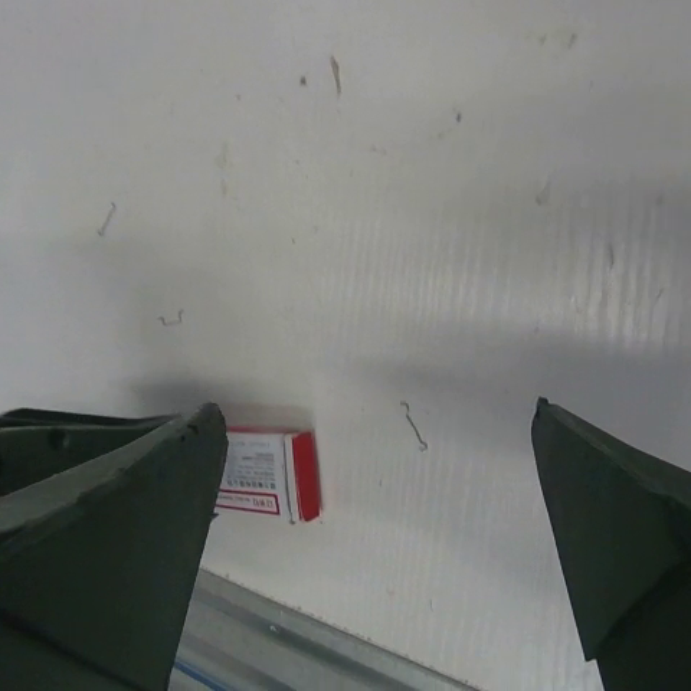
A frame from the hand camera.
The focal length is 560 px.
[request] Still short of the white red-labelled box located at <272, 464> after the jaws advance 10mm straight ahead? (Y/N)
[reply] Y
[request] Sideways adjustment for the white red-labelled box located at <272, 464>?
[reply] 5cm to the left
